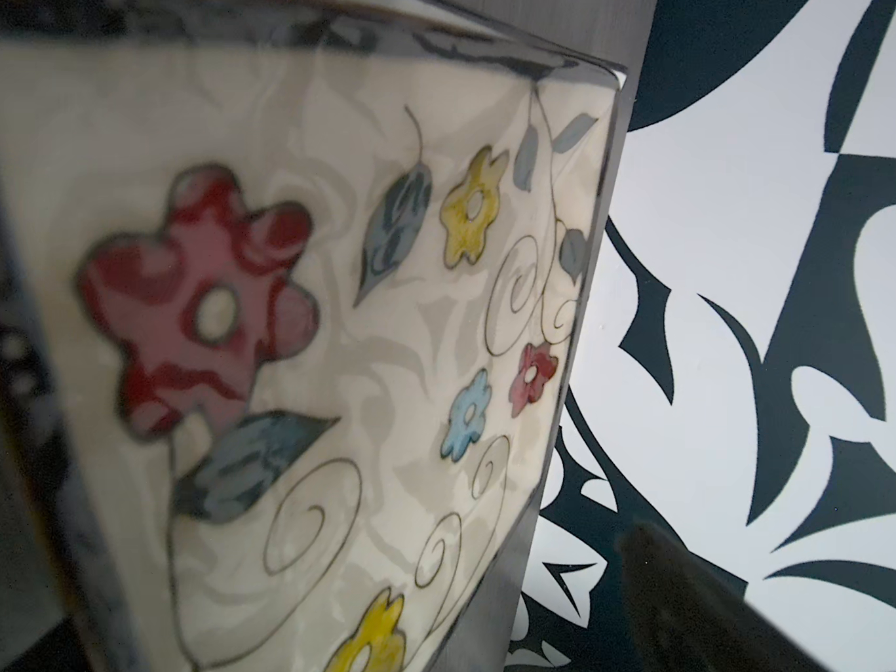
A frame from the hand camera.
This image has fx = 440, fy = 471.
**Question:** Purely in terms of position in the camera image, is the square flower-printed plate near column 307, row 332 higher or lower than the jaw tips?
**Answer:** Higher

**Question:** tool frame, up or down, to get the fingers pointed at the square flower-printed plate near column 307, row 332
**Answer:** Up

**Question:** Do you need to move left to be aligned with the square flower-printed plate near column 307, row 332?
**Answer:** Yep

